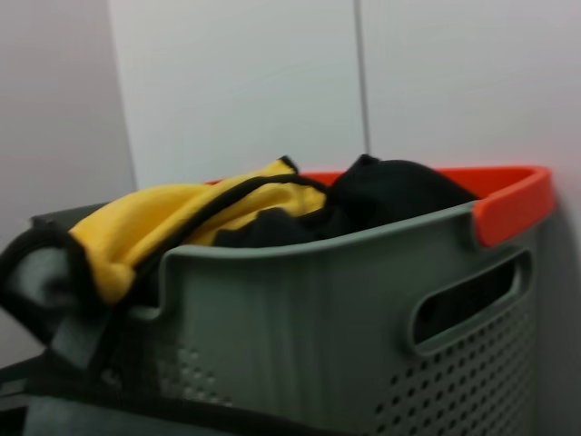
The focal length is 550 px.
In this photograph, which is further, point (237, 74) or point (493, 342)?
point (237, 74)

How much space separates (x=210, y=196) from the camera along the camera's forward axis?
13.52 inches

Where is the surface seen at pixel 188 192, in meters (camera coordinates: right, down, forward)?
(-0.069, -0.018, 0.352)

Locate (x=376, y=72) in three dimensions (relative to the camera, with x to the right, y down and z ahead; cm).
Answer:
(6.6, -12.3, 46.1)

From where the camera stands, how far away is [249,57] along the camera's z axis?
57.3cm

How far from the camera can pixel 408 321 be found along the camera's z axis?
0.807 ft

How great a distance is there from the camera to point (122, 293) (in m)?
0.270

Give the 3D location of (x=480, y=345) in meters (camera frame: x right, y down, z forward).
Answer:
(0.099, 0.068, 0.297)

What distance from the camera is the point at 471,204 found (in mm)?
268

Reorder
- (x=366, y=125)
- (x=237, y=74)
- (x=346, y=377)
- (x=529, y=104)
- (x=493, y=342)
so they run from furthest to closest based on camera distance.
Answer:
(x=237, y=74) → (x=366, y=125) → (x=529, y=104) → (x=493, y=342) → (x=346, y=377)

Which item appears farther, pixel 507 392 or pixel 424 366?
pixel 507 392

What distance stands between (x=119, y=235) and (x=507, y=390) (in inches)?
9.38

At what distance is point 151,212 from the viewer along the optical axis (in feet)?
1.066

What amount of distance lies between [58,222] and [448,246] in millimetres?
309

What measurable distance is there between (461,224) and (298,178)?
0.594 ft

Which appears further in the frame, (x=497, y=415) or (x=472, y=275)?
(x=497, y=415)

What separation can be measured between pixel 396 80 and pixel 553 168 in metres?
0.143

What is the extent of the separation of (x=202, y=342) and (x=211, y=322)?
0.051 ft

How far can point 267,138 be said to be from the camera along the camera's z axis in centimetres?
57.3

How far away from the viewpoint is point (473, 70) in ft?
1.313

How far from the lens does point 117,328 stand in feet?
0.945

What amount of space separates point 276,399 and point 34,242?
13.7cm

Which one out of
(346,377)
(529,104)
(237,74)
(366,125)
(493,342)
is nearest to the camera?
(346,377)
